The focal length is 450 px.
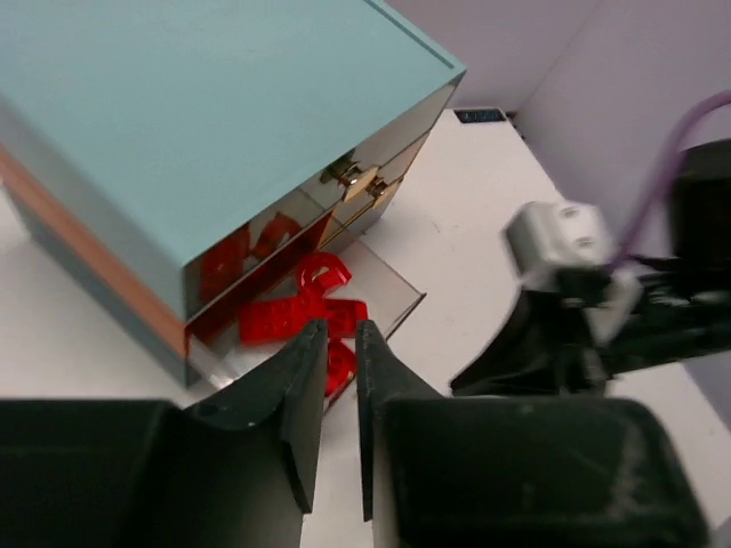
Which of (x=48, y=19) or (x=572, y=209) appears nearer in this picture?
(x=572, y=209)

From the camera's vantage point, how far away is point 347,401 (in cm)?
46.7

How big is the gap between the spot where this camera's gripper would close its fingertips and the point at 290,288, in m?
0.269

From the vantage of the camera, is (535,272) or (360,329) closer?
(360,329)

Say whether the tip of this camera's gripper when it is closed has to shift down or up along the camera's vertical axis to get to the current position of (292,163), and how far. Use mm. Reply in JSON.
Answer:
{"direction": "up", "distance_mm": 91}

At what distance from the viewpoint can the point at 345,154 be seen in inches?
12.33

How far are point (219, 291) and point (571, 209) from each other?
8.79 inches

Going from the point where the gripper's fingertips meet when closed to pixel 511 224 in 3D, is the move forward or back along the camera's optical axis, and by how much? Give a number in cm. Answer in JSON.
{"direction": "forward", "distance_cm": 8.9}

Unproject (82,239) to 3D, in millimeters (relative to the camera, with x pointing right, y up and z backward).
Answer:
(-199, 28, -323)

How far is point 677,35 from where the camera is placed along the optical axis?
61.6 centimetres

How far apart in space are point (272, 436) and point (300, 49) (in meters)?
0.358

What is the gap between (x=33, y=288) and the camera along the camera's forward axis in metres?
0.426

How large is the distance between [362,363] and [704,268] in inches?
9.38

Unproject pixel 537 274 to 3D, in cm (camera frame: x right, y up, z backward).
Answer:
(8.7, 0.2, -21.6)

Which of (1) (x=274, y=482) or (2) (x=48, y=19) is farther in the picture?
(2) (x=48, y=19)

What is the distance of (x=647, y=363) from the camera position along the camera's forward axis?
265 mm

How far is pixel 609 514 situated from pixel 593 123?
0.854m

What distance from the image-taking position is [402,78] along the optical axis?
14.71 inches

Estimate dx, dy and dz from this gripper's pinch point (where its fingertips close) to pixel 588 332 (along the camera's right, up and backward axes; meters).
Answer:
(0.136, -0.014, -0.103)

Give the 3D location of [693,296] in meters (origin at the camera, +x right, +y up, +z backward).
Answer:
(0.193, -0.010, -0.254)

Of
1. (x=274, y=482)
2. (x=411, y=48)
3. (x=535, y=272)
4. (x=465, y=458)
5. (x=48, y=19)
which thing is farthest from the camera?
(x=411, y=48)

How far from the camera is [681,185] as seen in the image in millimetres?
227

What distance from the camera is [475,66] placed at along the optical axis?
0.720m

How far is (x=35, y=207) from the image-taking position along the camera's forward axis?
353 millimetres

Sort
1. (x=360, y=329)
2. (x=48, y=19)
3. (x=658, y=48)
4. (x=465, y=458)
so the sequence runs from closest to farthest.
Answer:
(x=465, y=458) → (x=360, y=329) → (x=48, y=19) → (x=658, y=48)

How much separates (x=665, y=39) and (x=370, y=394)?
78.8cm

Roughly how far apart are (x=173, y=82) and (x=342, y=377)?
0.797 ft
